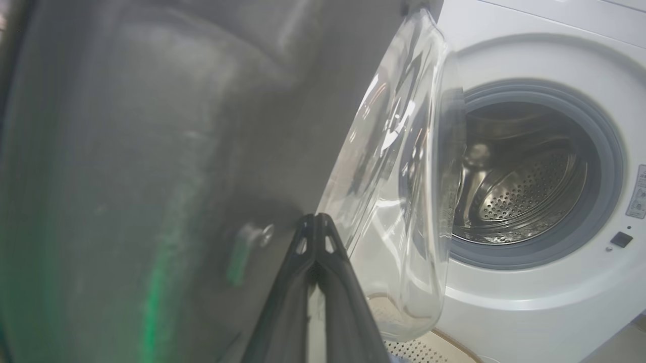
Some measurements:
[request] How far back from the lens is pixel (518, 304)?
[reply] 46.1 cm from the camera.
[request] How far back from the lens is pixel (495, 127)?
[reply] 40.9 cm from the camera.
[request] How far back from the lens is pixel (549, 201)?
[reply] 41.1 cm from the camera.
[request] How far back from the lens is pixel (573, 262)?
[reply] 41.3 cm from the camera.
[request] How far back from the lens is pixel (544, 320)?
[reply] 44.3 cm from the camera.
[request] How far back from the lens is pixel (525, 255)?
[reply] 44.4 cm from the camera.
